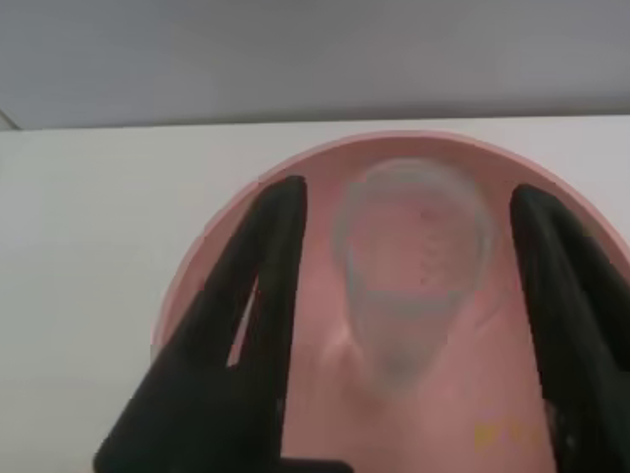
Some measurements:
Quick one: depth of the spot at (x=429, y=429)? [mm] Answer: 209 millimeters, roughly.
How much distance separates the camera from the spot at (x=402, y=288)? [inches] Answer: 8.2 inches or so.
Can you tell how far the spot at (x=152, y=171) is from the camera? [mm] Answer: 292 millimeters from the camera.
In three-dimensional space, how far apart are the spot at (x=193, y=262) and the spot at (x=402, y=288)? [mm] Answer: The distance is about 78 millimeters.
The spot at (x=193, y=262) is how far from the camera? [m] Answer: It's about 0.184 meters away.
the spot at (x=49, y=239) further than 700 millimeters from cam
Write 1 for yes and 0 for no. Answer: 0
